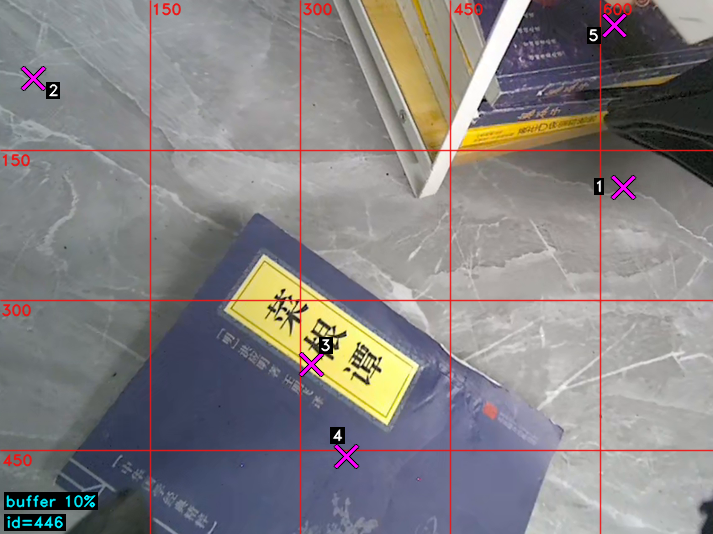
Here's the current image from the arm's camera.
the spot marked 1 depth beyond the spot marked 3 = 9.1cm.
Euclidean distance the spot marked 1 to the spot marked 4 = 24.8cm.
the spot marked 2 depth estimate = 32.9cm.
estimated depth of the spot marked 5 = 29.4cm.
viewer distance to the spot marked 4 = 26.6cm.
